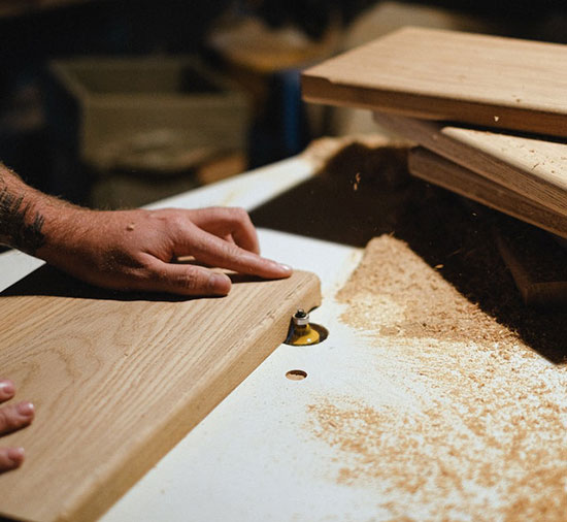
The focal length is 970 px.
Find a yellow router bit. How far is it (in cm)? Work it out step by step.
Location: (302, 330)
Edge pixels: (299, 308), (305, 345)
Size in pixels = √((305 − 299)² + (345 − 308)²) = 37 px
Actual size ≈ 2.6 cm
Depth = focal length × actual size / size in pixels = 970 × 2.6 / 37 = 68.2 cm
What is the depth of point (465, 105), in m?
0.754
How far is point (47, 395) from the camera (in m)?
0.593
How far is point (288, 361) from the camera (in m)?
0.666
